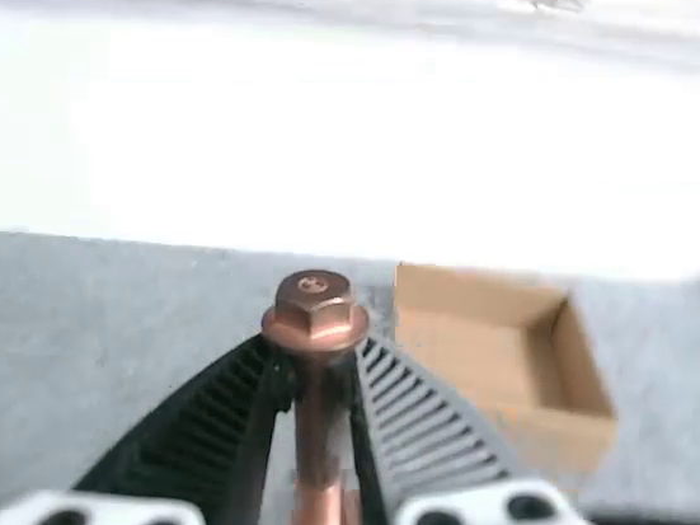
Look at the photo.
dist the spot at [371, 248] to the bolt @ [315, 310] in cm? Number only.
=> 46.4
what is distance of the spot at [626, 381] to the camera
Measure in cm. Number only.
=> 49.6
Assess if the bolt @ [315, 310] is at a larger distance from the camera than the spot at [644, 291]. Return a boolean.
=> False
